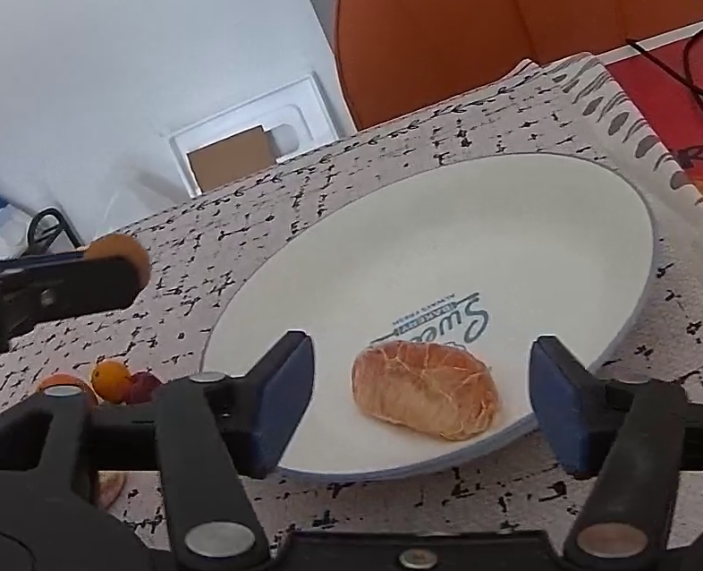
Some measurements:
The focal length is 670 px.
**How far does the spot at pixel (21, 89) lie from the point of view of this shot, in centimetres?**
180.4 centimetres, roughly.

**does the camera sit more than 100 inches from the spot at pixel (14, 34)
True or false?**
False

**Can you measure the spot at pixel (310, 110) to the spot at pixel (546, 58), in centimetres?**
Around 108.2 centimetres, point to point.

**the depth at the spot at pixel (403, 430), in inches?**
It's 10.1 inches away.

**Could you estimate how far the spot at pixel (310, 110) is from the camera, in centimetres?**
The depth is 178.1 centimetres.

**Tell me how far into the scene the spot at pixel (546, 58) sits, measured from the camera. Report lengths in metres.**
Somewhere near 0.778 metres.

